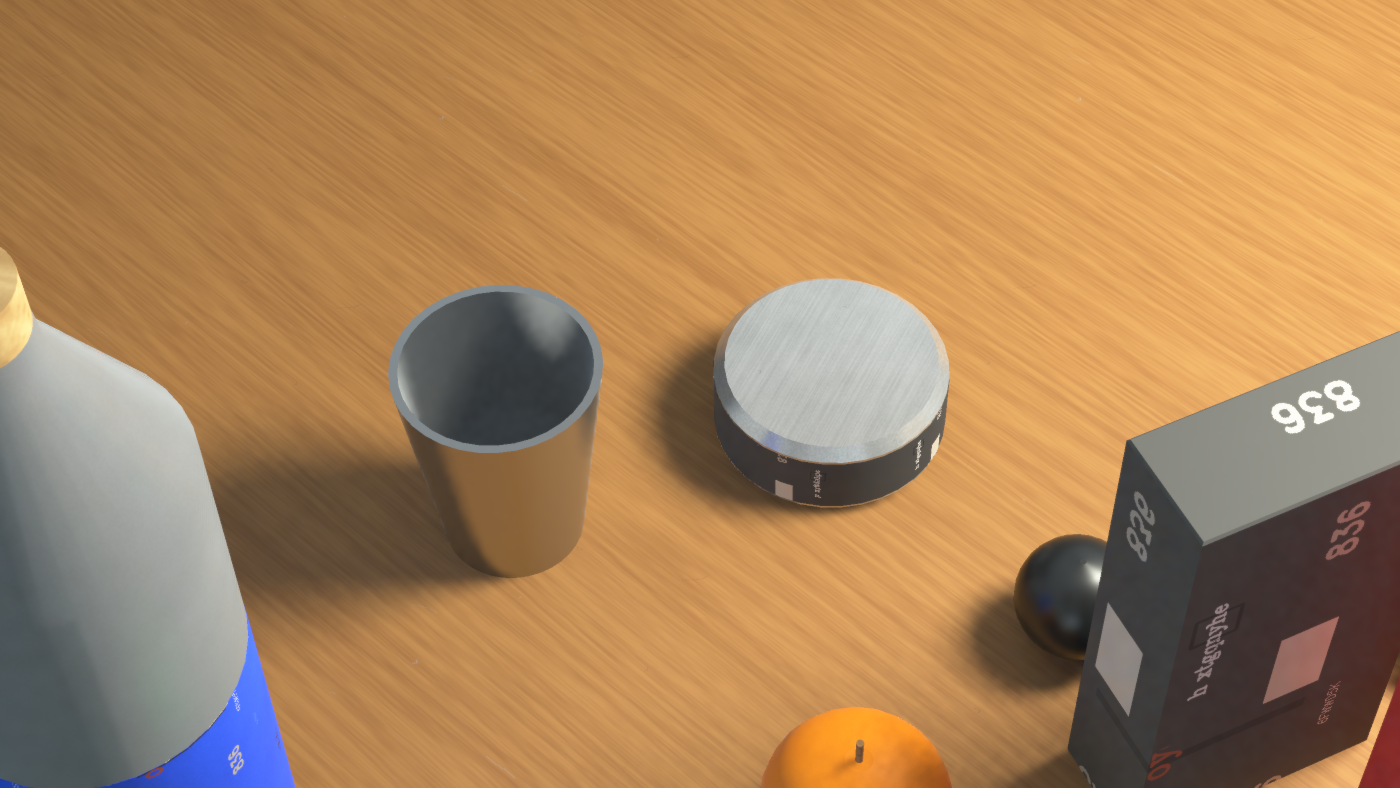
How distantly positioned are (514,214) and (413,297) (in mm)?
56

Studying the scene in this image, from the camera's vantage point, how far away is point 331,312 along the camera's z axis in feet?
3.253

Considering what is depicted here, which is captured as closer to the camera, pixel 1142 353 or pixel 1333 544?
pixel 1333 544

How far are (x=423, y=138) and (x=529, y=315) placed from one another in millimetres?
186

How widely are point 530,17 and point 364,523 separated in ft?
0.865

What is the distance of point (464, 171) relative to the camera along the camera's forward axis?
1.036 meters

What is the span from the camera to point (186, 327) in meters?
0.988

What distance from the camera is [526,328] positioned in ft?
2.925

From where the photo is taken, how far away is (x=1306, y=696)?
819 millimetres

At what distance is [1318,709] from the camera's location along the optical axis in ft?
2.726

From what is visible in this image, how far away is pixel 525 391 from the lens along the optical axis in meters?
0.914

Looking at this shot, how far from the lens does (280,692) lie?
0.888 m

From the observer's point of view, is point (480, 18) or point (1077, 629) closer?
point (1077, 629)

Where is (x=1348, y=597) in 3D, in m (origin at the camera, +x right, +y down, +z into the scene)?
(0.195, 0.061, 0.777)

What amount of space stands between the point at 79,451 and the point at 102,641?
0.172ft

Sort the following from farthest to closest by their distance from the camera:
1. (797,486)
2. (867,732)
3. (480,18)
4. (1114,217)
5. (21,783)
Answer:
(480,18)
(1114,217)
(797,486)
(867,732)
(21,783)

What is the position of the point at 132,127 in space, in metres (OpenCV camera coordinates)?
(-0.231, -0.108, 1.053)

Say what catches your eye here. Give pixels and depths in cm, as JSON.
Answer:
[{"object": "ball", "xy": [1060, 593], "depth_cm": 86.2}, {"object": "can", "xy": [830, 392], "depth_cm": 92.0}]
